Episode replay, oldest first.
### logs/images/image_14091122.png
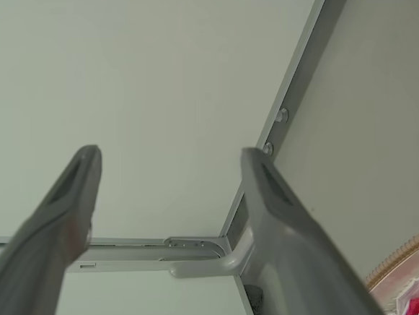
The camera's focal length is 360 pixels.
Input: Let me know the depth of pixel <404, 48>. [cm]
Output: 59.0 centimeters
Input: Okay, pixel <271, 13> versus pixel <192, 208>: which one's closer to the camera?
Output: pixel <271, 13>
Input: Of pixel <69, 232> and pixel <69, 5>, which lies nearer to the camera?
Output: pixel <69, 232>
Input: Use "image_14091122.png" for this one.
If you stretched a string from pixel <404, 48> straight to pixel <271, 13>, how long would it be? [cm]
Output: 22.7 centimeters
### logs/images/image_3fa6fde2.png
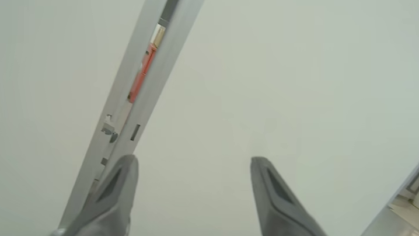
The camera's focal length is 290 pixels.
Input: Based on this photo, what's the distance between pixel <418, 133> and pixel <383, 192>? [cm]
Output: 23.4 centimeters
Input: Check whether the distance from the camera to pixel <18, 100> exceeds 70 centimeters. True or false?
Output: false
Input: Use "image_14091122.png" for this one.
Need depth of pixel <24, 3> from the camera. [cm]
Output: 52.5 centimeters
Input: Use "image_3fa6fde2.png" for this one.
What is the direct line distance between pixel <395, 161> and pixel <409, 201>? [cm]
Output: 402.4 centimeters
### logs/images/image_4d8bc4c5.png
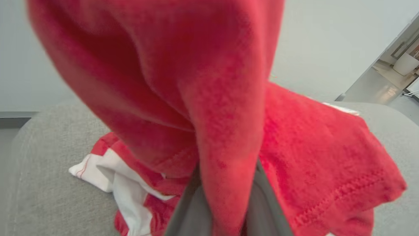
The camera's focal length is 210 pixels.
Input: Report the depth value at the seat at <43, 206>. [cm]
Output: 16.3 centimeters
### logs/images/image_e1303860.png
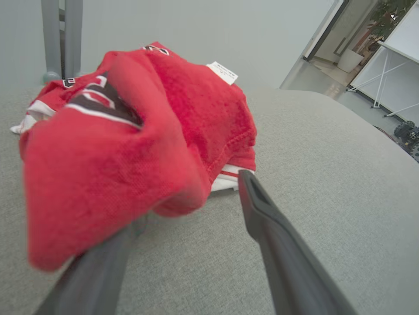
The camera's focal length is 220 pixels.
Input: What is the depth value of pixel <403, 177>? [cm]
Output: 55.4 centimeters
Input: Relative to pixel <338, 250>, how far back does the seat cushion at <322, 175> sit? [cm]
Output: 10.1 centimeters
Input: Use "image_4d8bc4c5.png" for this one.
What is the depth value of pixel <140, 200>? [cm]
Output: 13.3 centimeters
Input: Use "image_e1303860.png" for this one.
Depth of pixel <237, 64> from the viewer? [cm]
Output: 87.1 centimeters
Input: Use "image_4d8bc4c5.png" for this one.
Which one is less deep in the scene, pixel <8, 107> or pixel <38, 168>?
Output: pixel <38, 168>
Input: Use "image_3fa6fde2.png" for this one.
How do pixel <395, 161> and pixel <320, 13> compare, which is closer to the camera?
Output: pixel <320, 13>
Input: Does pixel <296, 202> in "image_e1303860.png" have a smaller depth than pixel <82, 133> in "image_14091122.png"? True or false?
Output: true
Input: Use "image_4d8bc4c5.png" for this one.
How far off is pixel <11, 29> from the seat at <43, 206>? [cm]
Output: 40.3 centimeters
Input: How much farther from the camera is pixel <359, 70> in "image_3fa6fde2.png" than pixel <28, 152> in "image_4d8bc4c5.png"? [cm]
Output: 52.4 centimeters
